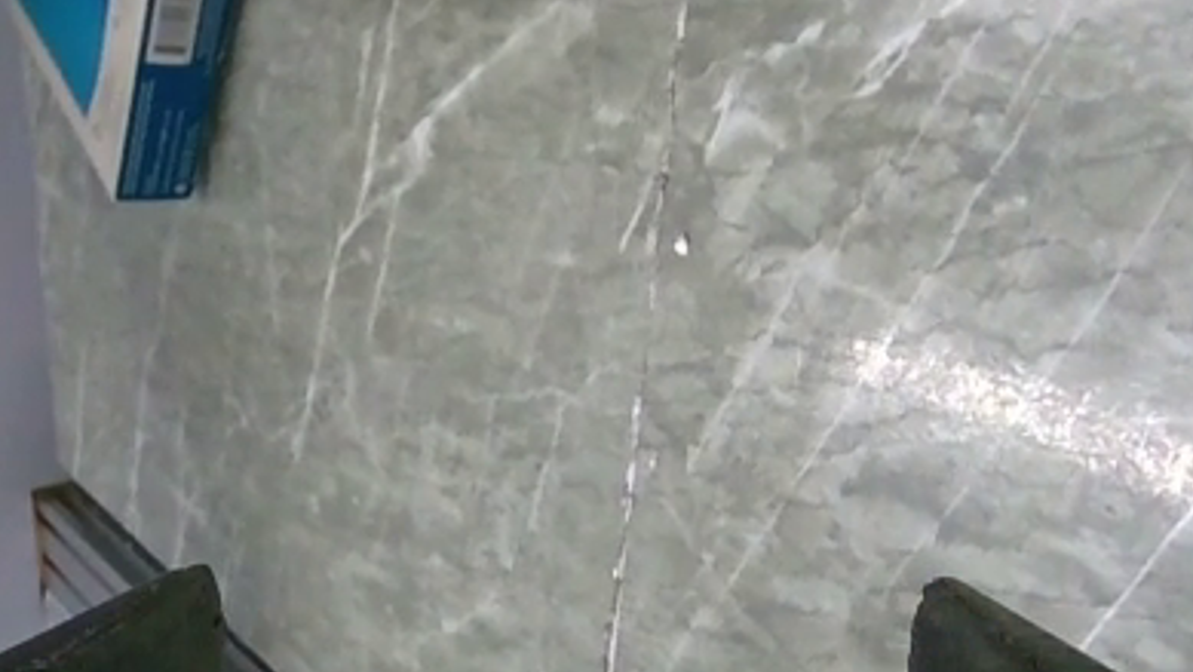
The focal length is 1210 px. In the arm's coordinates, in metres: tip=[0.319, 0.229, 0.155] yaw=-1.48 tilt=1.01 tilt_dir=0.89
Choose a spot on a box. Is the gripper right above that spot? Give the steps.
Box: at (130, 38)
Going straight down, the gripper lands at: (1118, 431)
Error right in the image ~ -0.381 m
Error up in the image ~ 0.098 m
Image right, in the arm's axes = (cos(yaw), sin(yaw)) = (cos(-1.48), sin(-1.48)) = (0.091, -0.996)
Image up, in the arm's axes = (-sin(yaw), cos(yaw)) = (0.996, 0.091)
Move = error right * image right + error up * image up = -0.381 * (0.091, -0.996) + 0.098 * (0.996, 0.091) = (0.063, 0.388) m
New position = tip + move = (0.319, 0.229) + (0.063, 0.388) = (0.382, 0.617) m
Length of the move = sqrt(0.063**2 + 0.388**2) = 0.393 m
Lined up (within 0.02 m)? 0.393 >= 0.02, so no
